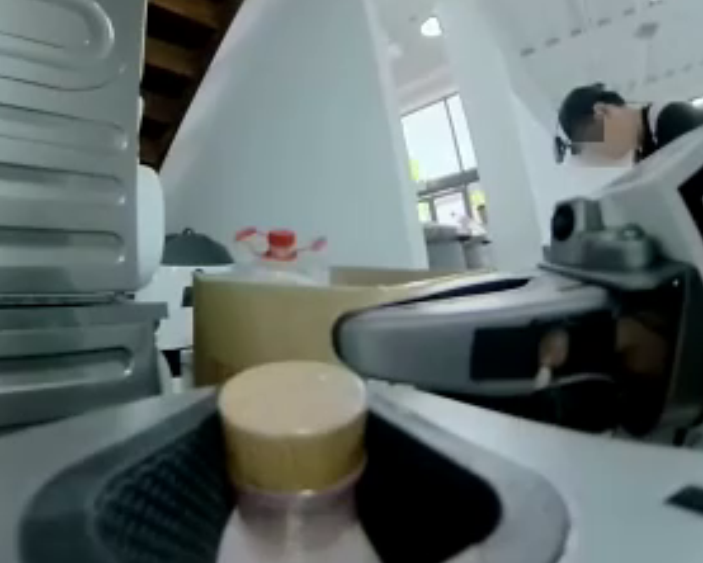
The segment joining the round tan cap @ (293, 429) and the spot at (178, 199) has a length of 2.19 meters.
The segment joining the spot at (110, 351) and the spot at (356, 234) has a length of 0.89 meters.
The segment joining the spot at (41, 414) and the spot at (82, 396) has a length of 0.06 meters.
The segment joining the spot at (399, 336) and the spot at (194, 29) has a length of 1.81 meters.
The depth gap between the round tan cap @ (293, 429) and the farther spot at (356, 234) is 1.19 meters.
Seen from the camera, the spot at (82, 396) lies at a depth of 0.47 meters.
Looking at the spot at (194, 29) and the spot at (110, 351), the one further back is the spot at (194, 29).
